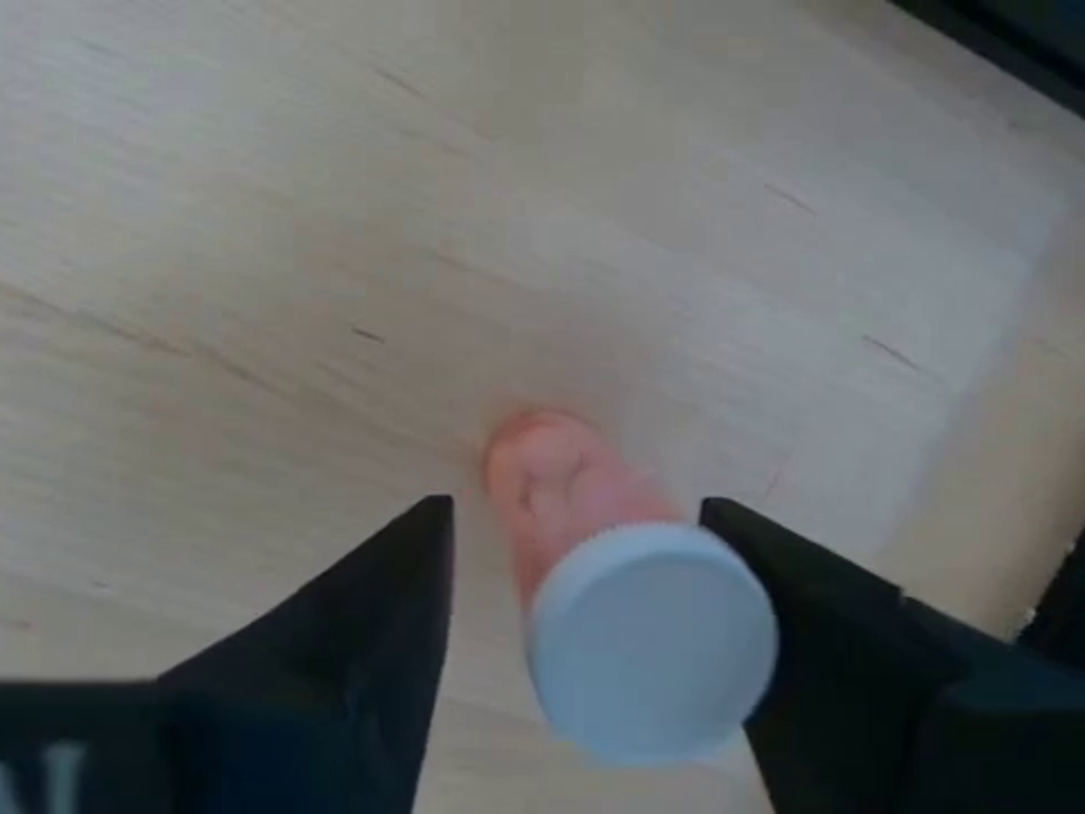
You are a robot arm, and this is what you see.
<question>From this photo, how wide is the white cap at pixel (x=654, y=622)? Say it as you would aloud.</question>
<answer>Twenty-six millimetres</answer>
